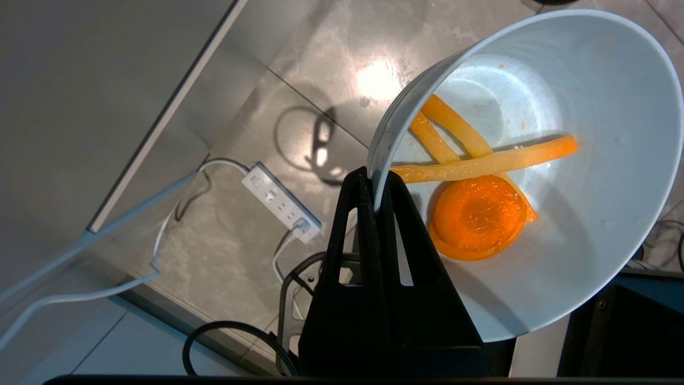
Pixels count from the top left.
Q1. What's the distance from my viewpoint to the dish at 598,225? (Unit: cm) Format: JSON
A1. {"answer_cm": 18.6}

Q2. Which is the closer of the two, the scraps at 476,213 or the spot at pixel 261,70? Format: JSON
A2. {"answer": "scraps at 476,213"}

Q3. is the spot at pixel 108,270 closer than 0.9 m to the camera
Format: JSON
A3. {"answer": true}

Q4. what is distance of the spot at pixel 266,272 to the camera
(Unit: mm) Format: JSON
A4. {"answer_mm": 891}

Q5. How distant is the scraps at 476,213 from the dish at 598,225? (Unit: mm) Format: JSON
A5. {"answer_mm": 63}

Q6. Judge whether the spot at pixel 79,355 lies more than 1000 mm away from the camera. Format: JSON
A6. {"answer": false}

